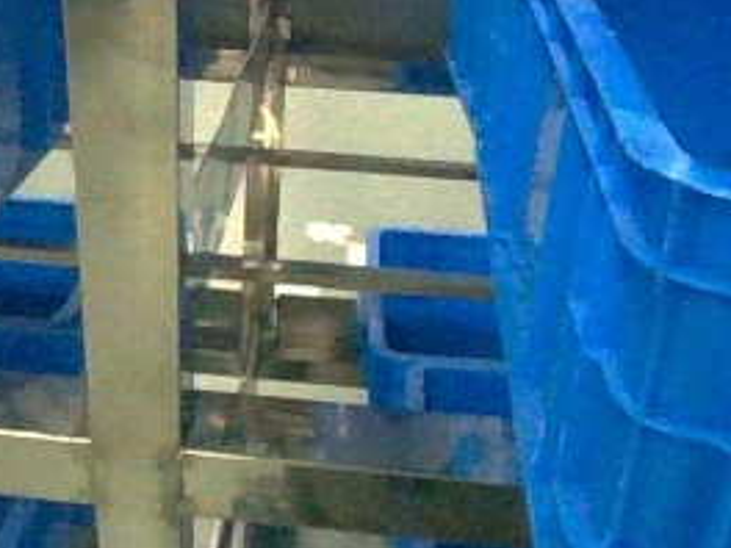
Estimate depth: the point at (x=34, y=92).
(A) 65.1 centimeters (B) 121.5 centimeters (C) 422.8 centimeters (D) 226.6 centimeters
A
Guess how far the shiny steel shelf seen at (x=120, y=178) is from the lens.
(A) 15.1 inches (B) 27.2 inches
A
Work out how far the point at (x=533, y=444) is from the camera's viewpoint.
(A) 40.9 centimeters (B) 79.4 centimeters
A
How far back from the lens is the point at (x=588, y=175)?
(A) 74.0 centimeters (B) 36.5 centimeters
B
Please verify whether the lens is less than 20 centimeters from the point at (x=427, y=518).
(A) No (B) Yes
A
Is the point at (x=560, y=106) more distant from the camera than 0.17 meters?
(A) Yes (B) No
A
